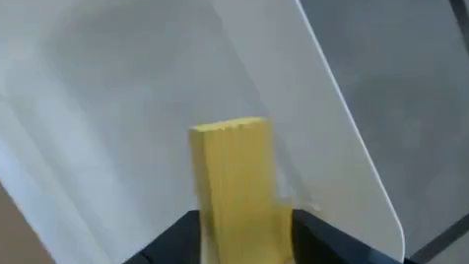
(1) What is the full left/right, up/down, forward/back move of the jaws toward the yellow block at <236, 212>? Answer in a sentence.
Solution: Shift 0.5 cm to the left, 0.6 cm up and 0.4 cm back.
